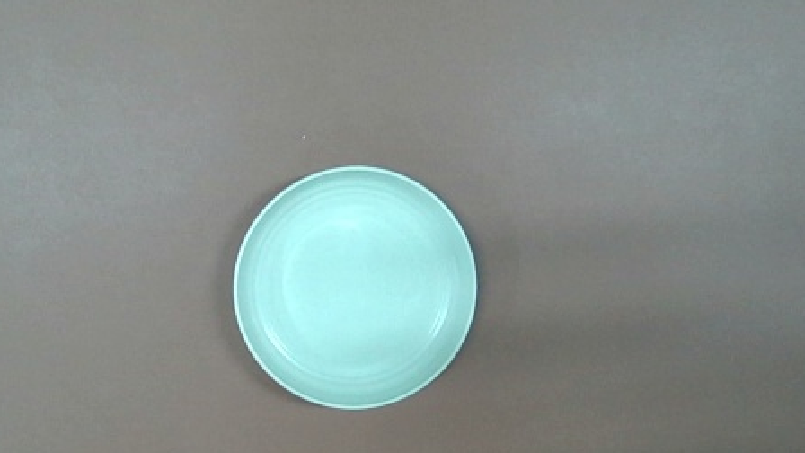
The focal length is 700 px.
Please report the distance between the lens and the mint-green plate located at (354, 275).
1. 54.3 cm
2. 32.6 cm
1. 54.3 cm
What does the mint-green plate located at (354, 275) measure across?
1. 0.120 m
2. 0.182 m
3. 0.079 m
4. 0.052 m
2. 0.182 m
